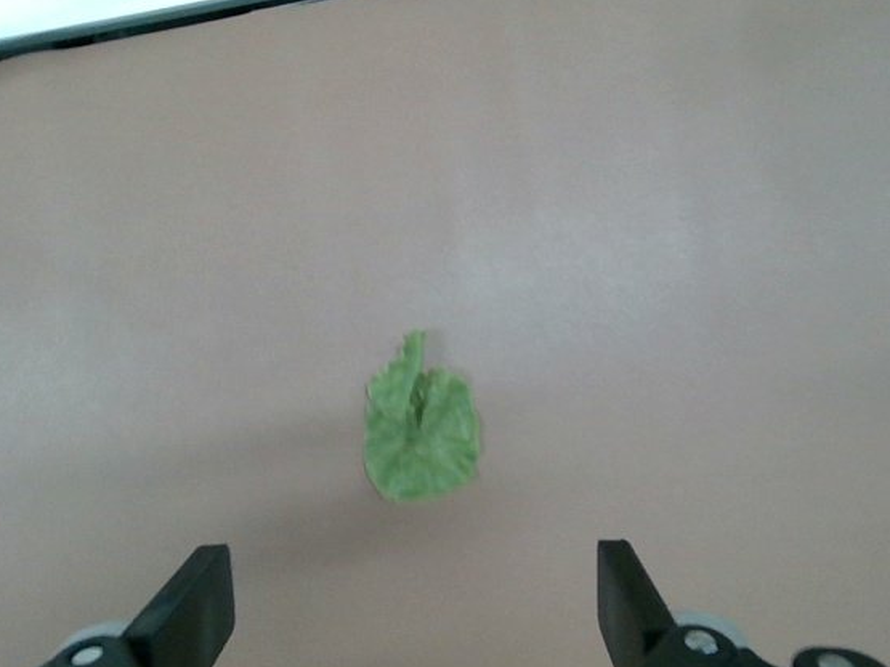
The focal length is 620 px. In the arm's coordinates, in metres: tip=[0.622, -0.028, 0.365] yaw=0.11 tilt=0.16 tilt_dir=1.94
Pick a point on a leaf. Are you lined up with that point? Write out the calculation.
Leaf: at (424, 449)
Spot straight below the gripper: (458, 410)
Error right in the image ≈ -0.030 m
Error up in the image ≈ -0.033 m
Image right, in the arm's axes = (cos(yaw), sin(yaw)) = (cos(0.11), sin(0.11)) = (0.994, 0.110)
Image up, in the arm's axes = (-sin(yaw), cos(yaw)) = (-0.110, 0.994)
Move = error right * image right + error up * image up = -0.030 * (0.994, 0.110) + (-0.033) * (-0.110, 0.994) = (-0.026, -0.036) m
Goal = tip + move = (0.622, -0.028) + (-0.026, -0.036) = (0.596, -0.064) m
Distance to move = sqrt((-0.026)^2 + (-0.036)^2) = 0.044 m
Lined up (within 0.02 m)? 0.044 >= 0.02, so no
